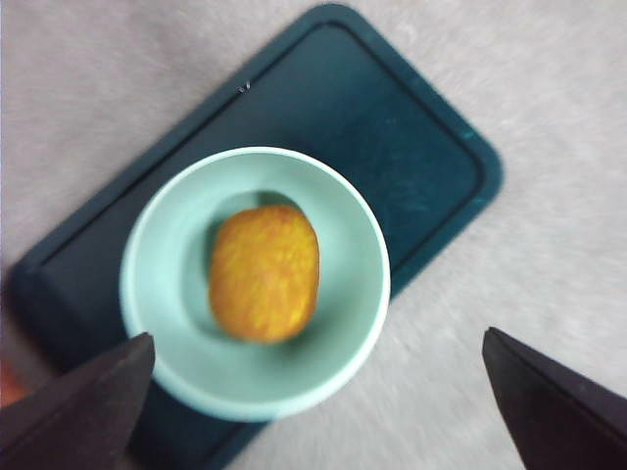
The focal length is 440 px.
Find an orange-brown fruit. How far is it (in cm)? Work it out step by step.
Location: (265, 273)
Edge pixels: (264, 206), (264, 343)
Size in pixels = 343 − 206 = 137 px
True size ≈ 7.0 cm
Distance = focal length × true size ÷ size in pixels = 440 × 7.0 ÷ 137 = 22.5 cm
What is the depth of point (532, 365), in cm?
9.8
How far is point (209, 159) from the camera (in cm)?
21.5
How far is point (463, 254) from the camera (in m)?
0.27
